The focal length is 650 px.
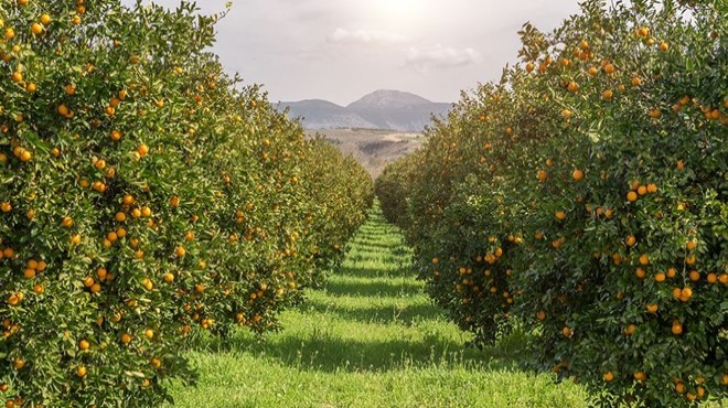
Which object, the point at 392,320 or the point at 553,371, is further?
the point at 392,320

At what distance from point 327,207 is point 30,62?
15.6 meters

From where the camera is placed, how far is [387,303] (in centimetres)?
1859

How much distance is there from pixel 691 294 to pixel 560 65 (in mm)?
3009

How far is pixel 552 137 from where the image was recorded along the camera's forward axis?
754 centimetres

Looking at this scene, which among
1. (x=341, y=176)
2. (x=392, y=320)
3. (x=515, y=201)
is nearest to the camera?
(x=515, y=201)

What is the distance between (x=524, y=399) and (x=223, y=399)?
423cm

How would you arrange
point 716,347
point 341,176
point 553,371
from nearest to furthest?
point 716,347 → point 553,371 → point 341,176

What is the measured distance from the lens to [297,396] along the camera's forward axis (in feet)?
31.0

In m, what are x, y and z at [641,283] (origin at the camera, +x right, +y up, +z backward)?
(2.37, -0.68, -5.54)

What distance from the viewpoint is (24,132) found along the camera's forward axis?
5.23 m

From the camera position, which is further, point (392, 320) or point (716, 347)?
point (392, 320)

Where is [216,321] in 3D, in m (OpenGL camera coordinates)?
(-2.33, -1.86, -10.28)

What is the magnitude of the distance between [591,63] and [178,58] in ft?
14.7

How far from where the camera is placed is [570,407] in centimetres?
895

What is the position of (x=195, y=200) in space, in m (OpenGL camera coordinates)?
(-1.80, 0.04, -6.94)

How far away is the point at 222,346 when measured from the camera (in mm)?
12641

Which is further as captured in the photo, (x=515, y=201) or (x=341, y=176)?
(x=341, y=176)

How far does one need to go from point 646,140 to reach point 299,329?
10.4 metres

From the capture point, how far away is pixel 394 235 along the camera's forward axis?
42156 mm

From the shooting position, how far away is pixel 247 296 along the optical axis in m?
11.3

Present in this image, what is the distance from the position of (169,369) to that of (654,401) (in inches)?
181

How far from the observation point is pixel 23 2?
5523 millimetres
